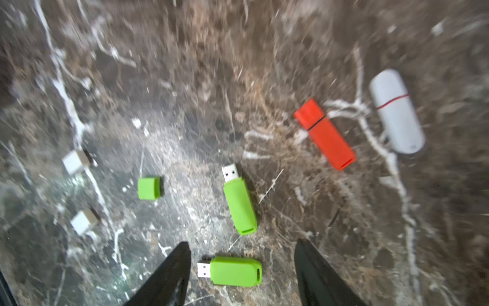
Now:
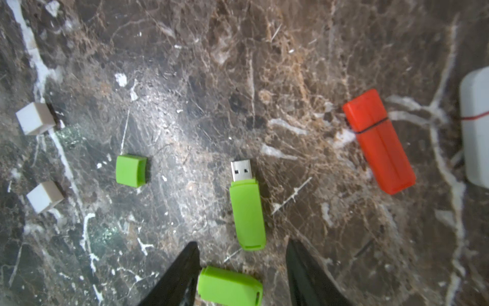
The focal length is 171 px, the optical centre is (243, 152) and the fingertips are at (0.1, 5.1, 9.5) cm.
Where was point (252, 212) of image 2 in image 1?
[242, 203]
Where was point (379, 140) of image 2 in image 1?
[322, 133]
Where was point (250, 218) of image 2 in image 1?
[242, 208]
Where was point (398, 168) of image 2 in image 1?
[340, 150]
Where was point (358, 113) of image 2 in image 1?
[305, 116]
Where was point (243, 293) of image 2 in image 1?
[247, 272]
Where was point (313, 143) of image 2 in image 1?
[279, 143]
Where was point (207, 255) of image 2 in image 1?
[215, 247]
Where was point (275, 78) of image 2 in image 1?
[244, 103]
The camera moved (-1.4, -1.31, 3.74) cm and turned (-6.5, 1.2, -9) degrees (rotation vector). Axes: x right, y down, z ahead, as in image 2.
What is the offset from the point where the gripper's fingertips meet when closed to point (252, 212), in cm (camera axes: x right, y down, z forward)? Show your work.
Same point in image 1: (242, 203)
Lens distortion: small
With the camera's turn undone = (242, 203) rotated by (6.5, -1.2, 9) degrees = (232, 182)
Shift in y = 182 − 212 = -30 px
Pixels from centre = 182 − 152 = 30 px
Depth = (focal length × move down − pixels from centre × move ahead) ÷ shift = (171 × (-1.31) − 30 × 3.74) ÷ (-30) = (-224.01 − 112.2) ÷ (-30) = -336.21 ÷ (-30) = 11.2 cm
Right of the camera ≈ 0.6 cm
Down from the camera ≈ 3.7 cm
From the fingertips = (right, down, depth) − fingertips = (0.6, 3.7, 11.2) − (0.1, 5.1, 9.5) = (0.5, -1.4, 1.7) cm
Would the fingertips close on that exact spot? no
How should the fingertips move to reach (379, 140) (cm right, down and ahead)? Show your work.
Same point in image 1: (322, 133)
Lens distortion: small
With the camera's turn undone = (322, 133) rotated by (6.5, -1.2, 9) degrees = (322, 126)
Shift in x = 322 − 379 = -57 px
Pixels from centre = 322 − 243 = 79 px
Depth = (focal length × move right − pixels from centre × move ahead) ÷ shift = (171 × (-1.4) − 79 × 3.74) ÷ (-57) = (-239.4 − 295.46) ÷ (-57) = -534.86 ÷ (-57) = 9.4 cm
Right of the camera = (x − centre x) × depth ÷ focal length = (379 − 243) × 9.4 ÷ 171 = 7.5 cm
Down from the camera = (y − centre y) × depth ÷ focal length = (140 − 152) × 9.4 ÷ 171 = -0.7 cm
From the fingertips = (right, down, depth) − fingertips = (7.5, -0.7, 9.4) − (0.1, 5.1, 9.5) = (7.4, -5.8, -0.1) cm
Would the fingertips close on that exact spot? no
